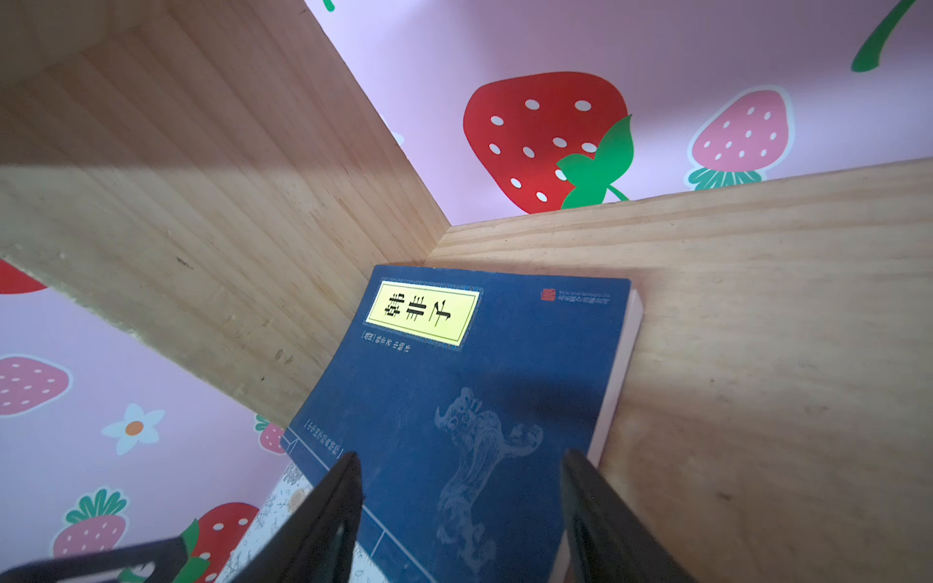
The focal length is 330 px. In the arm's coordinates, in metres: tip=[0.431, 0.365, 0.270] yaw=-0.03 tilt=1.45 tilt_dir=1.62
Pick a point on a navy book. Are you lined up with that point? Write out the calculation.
Navy book: at (480, 394)
Where the gripper would land if lowered straight down: (503, 512)
Offset right in the image ≈ -0.003 m
Offset up in the image ≈ 0.043 m
Image right, in the arm's axes = (cos(yaw), sin(yaw)) = (cos(-0.03), sin(-0.03)) = (1.000, -0.030)
Image up, in the arm's axes = (-sin(yaw), cos(yaw)) = (0.030, 1.000)
Move = offset right * image right + offset up * image up = -0.003 * (1.000, -0.030) + 0.043 * (0.030, 1.000) = (-0.002, 0.043) m
New position = tip + move = (0.431, 0.365) + (-0.002, 0.043) = (0.429, 0.408) m
Distance to move = sqrt((-0.002)^2 + 0.043^2) = 0.043 m
Lined up (within 0.02 m)? 0.043 >= 0.02, so no
